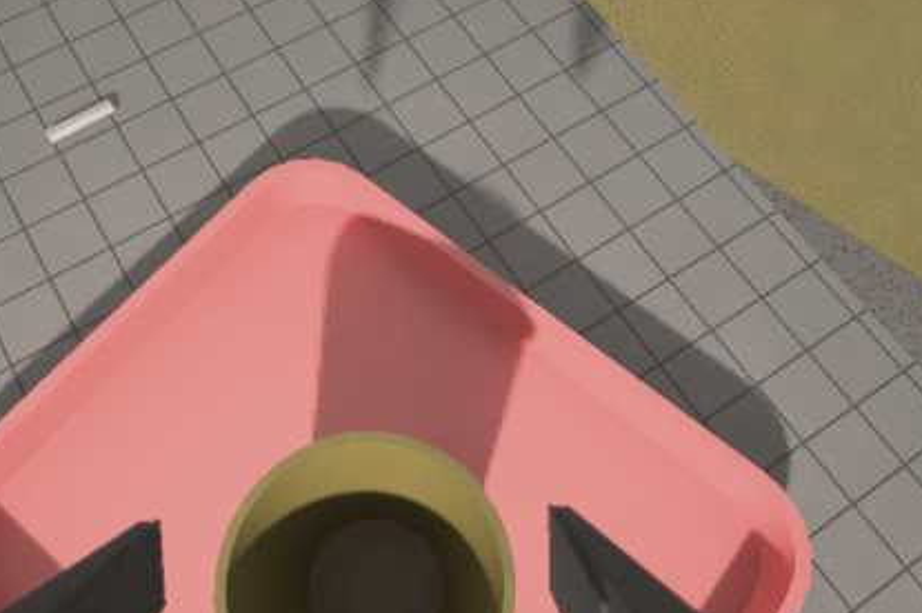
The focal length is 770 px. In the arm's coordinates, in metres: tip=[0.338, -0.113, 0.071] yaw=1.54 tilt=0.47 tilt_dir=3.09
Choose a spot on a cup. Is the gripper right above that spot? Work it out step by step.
Cup: pixel (365, 587)
Where the gripper would land: (377, 581)
Offset right in the picture ≈ -0.004 m
Offset up in the picture ≈ -0.002 m
Picture right, in the arm's axes = (cos(yaw), sin(yaw)) = (cos(1.54), sin(1.54)) = (0.031, 1.000)
Picture up, in the arm's axes = (-sin(yaw), cos(yaw)) = (-1.000, 0.031)
Move = offset right × picture right + offset up × picture up = -0.004 × (0.031, 1.000) + (-0.002) × (-1.000, 0.031) = (0.002, -0.004) m
Target = tip + move = (0.338, -0.113) + (0.002, -0.004) = (0.340, -0.117) m
Distance to move = √(0.002² + (-0.004)²) = 0.004 m
Lined up (within 0.02 m)? 0.004 < 0.02, so yes
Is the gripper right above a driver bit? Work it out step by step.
Driver bit: pixel (81, 121)
Where the gripper would land: (377, 581)
Offset right in the picture ≈ -0.128 m
Offset up in the picture ≈ 0.196 m
Picture right, in the arm's axes = (cos(yaw), sin(yaw)) = (cos(1.54), sin(1.54)) = (0.031, 1.000)
Picture up, in the arm's axes = (-sin(yaw), cos(yaw)) = (-1.000, 0.031)
Move = offset right × picture right + offset up × picture up = -0.128 × (0.031, 1.000) + 0.196 × (-1.000, 0.031) = (-0.200, -0.122) m
Target = tip + move = (0.338, -0.113) + (-0.200, -0.122) = (0.138, -0.235) m
Distance to move = √((-0.200)² + (-0.122)²) = 0.234 m
Lined up (within 0.02 m)? 0.234 ≥ 0.02, so no
